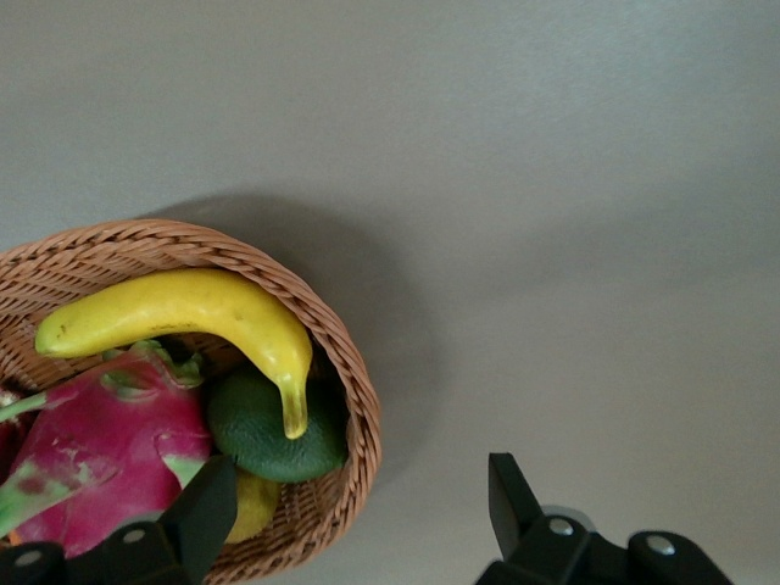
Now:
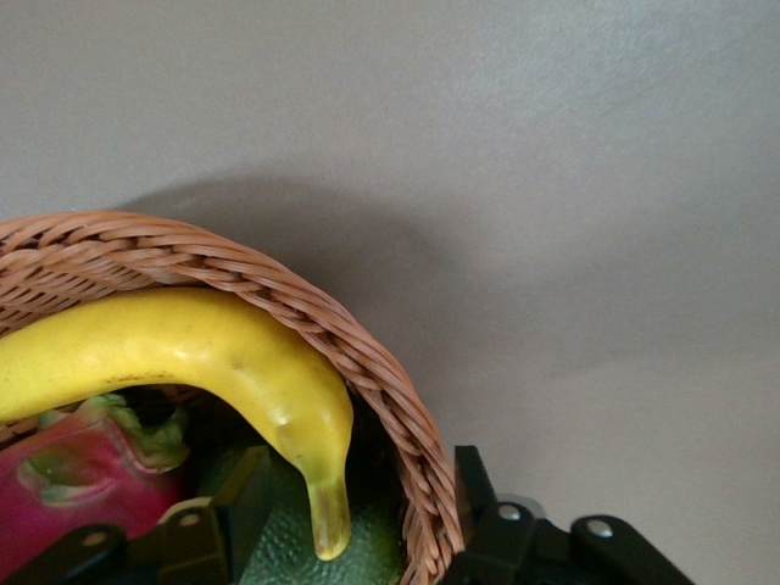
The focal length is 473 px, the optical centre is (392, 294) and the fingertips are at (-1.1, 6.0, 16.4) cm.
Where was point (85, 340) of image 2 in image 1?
[139, 301]
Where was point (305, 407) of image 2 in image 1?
[280, 345]
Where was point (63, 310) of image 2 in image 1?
[120, 281]
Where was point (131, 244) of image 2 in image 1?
[174, 240]
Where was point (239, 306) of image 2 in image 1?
[240, 280]
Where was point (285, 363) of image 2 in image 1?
[268, 317]
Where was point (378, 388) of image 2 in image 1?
[325, 332]
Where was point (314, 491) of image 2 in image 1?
[284, 396]
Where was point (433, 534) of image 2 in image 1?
[361, 430]
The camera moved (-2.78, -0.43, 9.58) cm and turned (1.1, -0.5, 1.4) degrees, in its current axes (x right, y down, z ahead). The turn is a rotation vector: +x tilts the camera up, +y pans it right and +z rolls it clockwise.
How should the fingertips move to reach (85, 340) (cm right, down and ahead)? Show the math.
Same point in image 1: (139, 301)
Lens distortion: small
With the camera's turn undone = (139, 301) rotated by (-1.1, 0.5, -1.4) degrees = (144, 316)
Shift in x = 144 - 85 = 59 px
Pixels from centre = 144 - 392 = -248 px
Depth = (focal length * move right - pixels from centre * move ahead) / shift = (473 * (-2.78) - (-248) * 9.58) / 59 = (-1314.94 - (-2375.84)) / 59 = 1060.9 / 59 = 18.0 cm
Right of the camera ≈ -11.8 cm
Down from the camera ≈ 1.8 cm
From the fingertips = (right, down, depth) - fingertips = (-11.8, 1.8, 18.0) - (-1.1, 6.0, 16.4) = (-10.7, -4.2, 1.6) cm
Would the fingertips close on that exact spot? no
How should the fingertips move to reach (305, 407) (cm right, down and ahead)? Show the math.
Same point in image 1: (280, 345)
Lens distortion: small
With the camera's turn undone = (280, 345) rotated by (-1.1, 0.5, -1.4) degrees = (285, 357)
Shift in y = 357 - 407 = -50 px
Pixels from centre = 357 - 294 = 63 px
Depth = (focal length * move down - pixels from centre * move ahead) / shift = (473 * (-0.43) - 63 * 9.58) / (-50) = (-203.39 - 603.54) / (-50) = -806.93 / (-50) = 16.1 cm
Right of the camera = (x - centre x) * depth / focal length = (305 - 392) * 16.1 / 473 = -3.0 cm
Down from the camera = (y - centre y) * depth / focal length = (407 - 294) * 16.1 / 473 = 3.8 cm
From the fingertips = (right, down, depth) - fingertips = (-3.0, 3.8, 16.1) - (-1.1, 6.0, 16.4) = (-1.9, -2.2, -0.3) cm
Would the fingertips close on that exact spot? no
